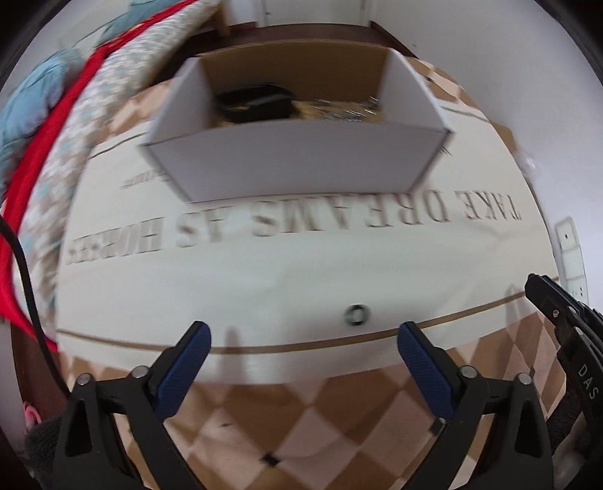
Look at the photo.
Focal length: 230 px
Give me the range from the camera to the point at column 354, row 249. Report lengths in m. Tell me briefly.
Maybe 0.152 meters.
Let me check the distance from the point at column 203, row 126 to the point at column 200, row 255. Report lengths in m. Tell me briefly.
It's about 0.113 meters.
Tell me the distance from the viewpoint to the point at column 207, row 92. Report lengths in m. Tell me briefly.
I'd estimate 0.159 meters.
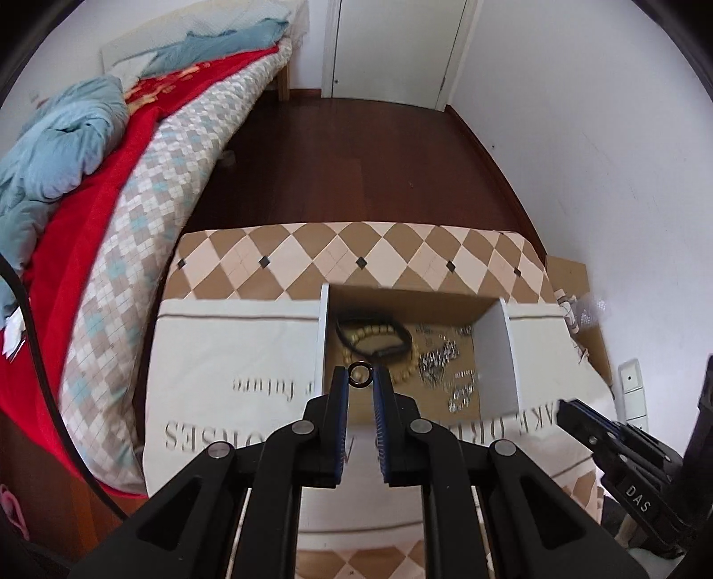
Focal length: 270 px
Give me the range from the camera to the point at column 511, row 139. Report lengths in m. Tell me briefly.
Maybe 1.058 meters.
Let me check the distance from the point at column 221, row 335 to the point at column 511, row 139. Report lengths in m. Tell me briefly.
It's about 1.500 meters.
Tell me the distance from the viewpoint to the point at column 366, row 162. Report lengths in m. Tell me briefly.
I'd estimate 1.186 meters.
